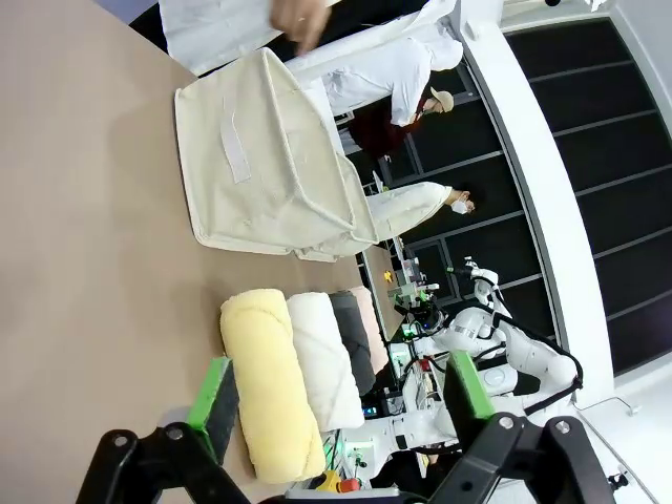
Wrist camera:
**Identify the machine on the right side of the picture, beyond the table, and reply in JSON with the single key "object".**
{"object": "white robot arm"}

**Is the pale yellow towel at (268, 383) or is point (553, 216) the farther one from the camera?**
Point (553, 216)

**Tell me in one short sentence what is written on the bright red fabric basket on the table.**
The fabric basket on the table is cream, not bright red, and no writing can be seen on it.

**how far away is point (522, 356) from the camera in this shot
Round it. Say it as you would aloud.**
One hundred three centimetres

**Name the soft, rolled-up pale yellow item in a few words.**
A rolled towel

**Point (105, 368) or the canvas basket at (264, 158): which one is nearer the camera?**
Point (105, 368)

